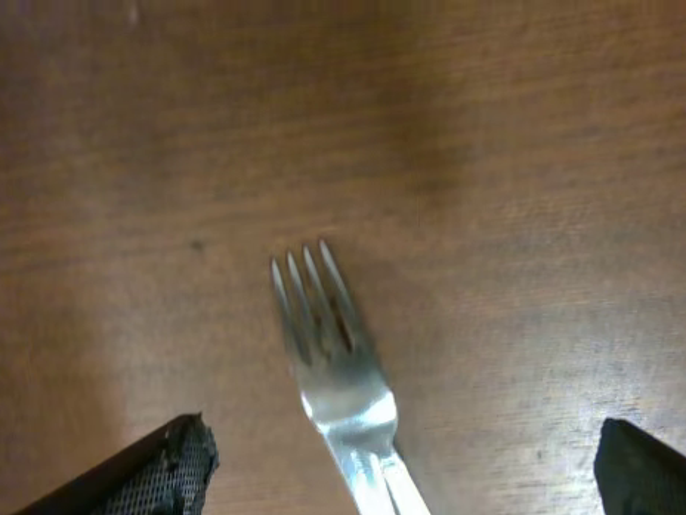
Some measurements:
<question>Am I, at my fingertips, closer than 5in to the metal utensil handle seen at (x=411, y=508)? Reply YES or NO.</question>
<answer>YES</answer>
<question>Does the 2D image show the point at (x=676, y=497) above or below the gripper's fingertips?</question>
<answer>below</answer>
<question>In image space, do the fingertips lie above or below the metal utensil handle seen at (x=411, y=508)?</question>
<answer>above</answer>
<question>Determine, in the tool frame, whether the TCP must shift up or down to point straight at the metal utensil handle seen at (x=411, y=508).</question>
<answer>down</answer>
